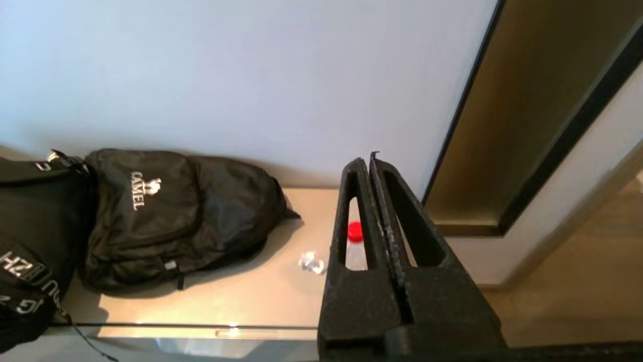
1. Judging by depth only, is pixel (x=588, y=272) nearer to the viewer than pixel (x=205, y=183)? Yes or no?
no
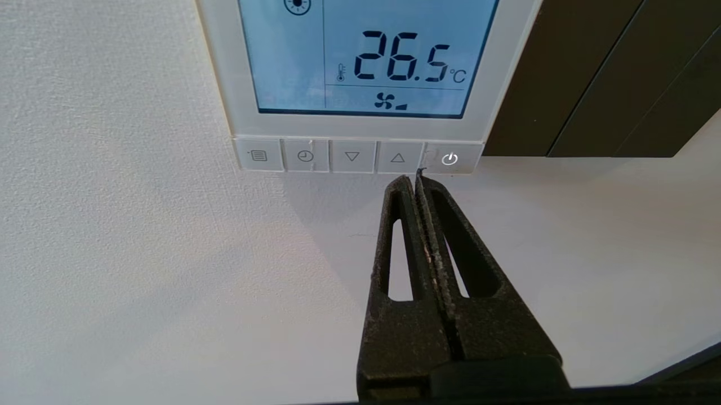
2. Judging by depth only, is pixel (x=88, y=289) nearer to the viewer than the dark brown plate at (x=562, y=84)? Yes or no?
no
